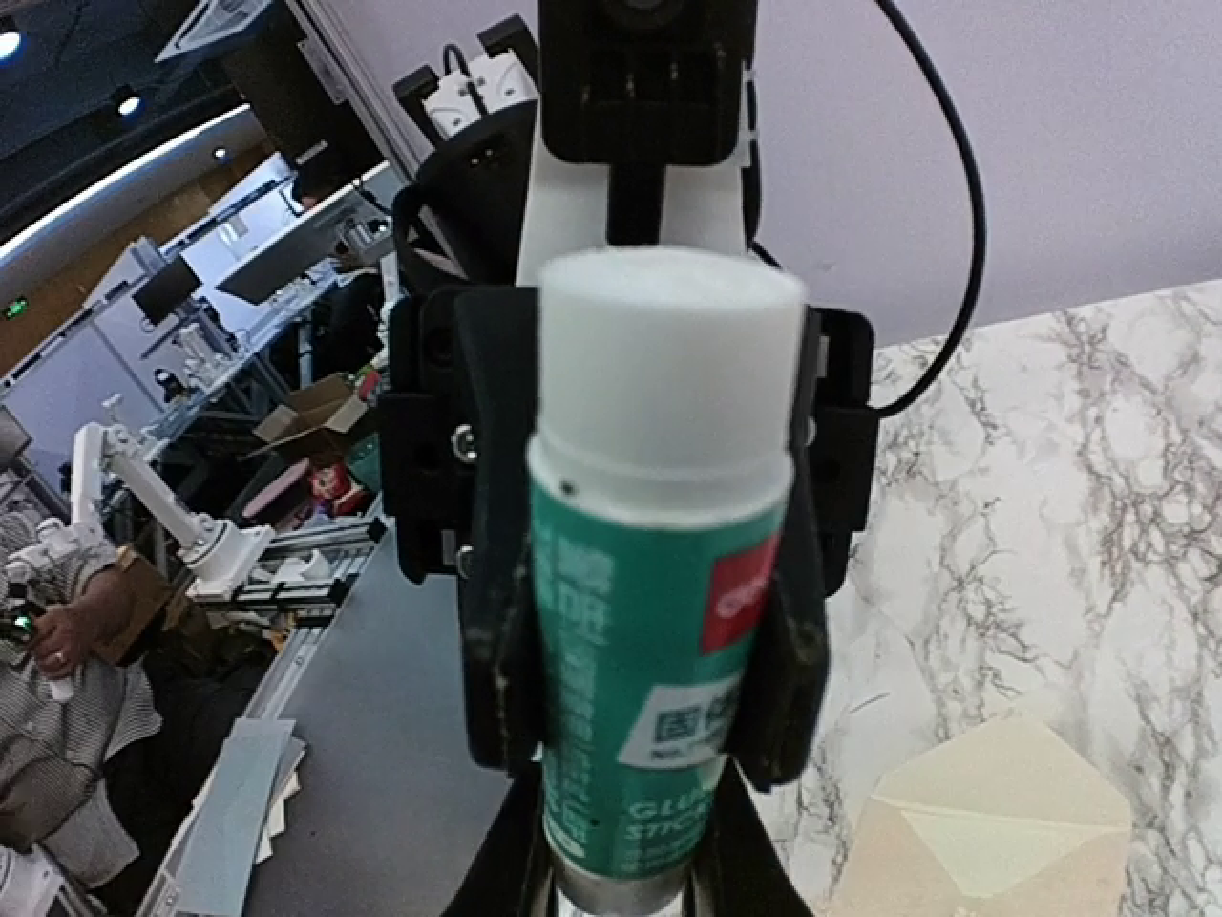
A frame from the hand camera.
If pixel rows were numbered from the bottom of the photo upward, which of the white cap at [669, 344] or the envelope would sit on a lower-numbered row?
the envelope
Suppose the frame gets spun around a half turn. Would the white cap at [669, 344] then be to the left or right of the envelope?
right
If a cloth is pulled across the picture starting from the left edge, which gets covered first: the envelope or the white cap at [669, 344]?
the white cap
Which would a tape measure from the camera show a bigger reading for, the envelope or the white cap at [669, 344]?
the envelope
